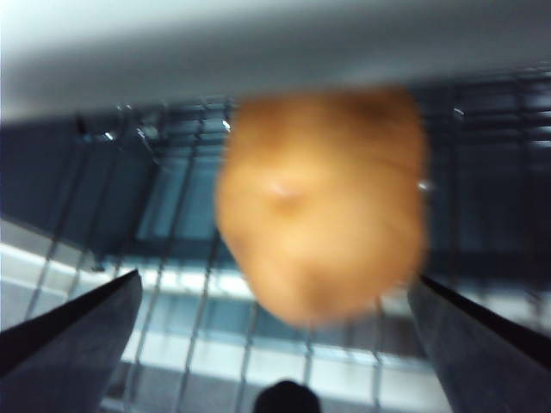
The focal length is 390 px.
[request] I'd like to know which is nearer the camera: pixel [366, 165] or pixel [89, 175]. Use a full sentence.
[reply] Between pixel [366, 165] and pixel [89, 175], the one closer to the camera is pixel [366, 165].
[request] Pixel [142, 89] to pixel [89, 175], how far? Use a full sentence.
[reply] distance from pixel [142, 89] to pixel [89, 175] is roughly 0.172 m
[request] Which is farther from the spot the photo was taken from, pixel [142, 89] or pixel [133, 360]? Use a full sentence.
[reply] Given pixel [142, 89] and pixel [133, 360], the farther one from the lens is pixel [133, 360].
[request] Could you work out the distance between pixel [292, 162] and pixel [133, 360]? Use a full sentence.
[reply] Pixel [133, 360] lies at a distance from pixel [292, 162] of about 0.199 m.
